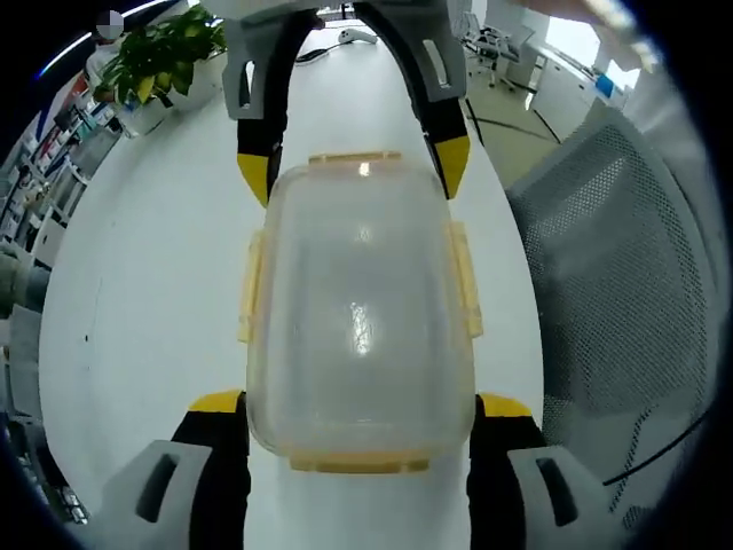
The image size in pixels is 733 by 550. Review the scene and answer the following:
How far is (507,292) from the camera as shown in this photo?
0.185 m

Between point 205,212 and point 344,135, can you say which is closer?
point 205,212

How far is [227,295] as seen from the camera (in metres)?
0.197

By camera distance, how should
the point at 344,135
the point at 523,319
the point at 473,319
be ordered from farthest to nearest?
the point at 344,135, the point at 523,319, the point at 473,319

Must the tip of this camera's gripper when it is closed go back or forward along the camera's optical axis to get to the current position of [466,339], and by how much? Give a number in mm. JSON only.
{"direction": "back", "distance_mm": 19}

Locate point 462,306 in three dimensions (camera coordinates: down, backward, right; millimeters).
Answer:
(11, -111, 48)

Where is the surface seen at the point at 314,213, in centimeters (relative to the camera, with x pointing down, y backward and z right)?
(-4.1, -13.7, -2.9)

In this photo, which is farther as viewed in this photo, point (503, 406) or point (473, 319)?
point (473, 319)

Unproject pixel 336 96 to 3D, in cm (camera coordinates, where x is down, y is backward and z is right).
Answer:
(-30.7, -31.0, -4.4)

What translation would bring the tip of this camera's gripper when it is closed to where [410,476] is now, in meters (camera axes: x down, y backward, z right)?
(0.096, -0.015, 0.039)

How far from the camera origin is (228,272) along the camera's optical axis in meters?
0.206

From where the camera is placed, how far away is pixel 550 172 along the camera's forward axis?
0.554ft

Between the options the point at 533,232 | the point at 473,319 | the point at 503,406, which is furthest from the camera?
the point at 533,232

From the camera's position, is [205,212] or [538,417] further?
[205,212]

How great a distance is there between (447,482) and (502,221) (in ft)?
0.800

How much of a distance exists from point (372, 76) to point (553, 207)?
404 millimetres

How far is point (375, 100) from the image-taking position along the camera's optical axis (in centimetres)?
29.9

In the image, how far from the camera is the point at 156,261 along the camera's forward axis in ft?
0.717

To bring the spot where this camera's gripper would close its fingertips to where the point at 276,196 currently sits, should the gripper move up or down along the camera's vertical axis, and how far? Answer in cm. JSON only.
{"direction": "up", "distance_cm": 10.2}

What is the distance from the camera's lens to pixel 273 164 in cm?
12.1

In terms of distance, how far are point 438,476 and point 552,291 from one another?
199 mm

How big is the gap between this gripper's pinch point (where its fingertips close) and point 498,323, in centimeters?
12.8

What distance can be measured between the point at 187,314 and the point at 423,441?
0.753ft

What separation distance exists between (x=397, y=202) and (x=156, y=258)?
0.958 ft

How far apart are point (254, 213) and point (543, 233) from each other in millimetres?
303

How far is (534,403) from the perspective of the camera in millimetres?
150

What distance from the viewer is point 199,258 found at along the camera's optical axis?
0.701ft
